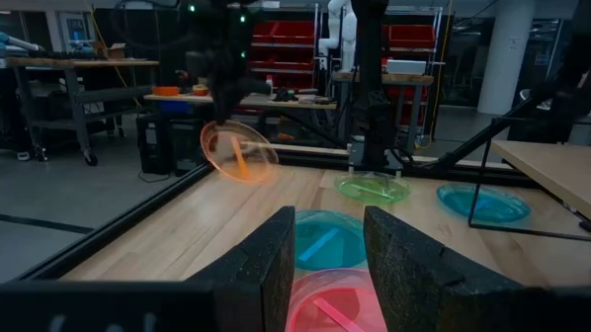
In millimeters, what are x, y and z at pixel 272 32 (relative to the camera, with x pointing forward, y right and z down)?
(3707, -267, -1547)

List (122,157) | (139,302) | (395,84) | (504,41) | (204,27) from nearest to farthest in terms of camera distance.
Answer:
1. (139,302)
2. (204,27)
3. (395,84)
4. (122,157)
5. (504,41)

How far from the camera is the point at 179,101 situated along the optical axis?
3128 millimetres

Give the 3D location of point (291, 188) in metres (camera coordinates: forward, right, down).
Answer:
(0.640, -0.009, 0.044)

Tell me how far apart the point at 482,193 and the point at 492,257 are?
0.239 meters

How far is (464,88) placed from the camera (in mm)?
4468

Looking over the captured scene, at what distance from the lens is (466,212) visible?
1.775 ft

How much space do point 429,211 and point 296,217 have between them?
0.774 feet

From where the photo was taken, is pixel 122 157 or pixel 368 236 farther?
pixel 122 157

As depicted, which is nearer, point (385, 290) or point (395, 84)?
point (385, 290)

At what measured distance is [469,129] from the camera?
4.484 meters

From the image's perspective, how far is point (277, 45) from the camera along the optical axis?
3694 millimetres

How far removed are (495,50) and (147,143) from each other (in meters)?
4.518

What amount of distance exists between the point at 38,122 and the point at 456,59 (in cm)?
515.9

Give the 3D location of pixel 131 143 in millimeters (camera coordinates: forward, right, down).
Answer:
(4175, -2106, -287)

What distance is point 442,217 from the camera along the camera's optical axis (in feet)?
1.745

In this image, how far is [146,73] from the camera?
3742mm

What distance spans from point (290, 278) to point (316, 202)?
0.492 m

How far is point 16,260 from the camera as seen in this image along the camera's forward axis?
6.012ft

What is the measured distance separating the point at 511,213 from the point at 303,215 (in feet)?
1.191

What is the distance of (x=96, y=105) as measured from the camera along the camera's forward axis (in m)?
3.570

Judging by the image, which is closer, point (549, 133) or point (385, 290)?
point (385, 290)

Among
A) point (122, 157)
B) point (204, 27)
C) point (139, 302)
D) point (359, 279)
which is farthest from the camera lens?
point (122, 157)
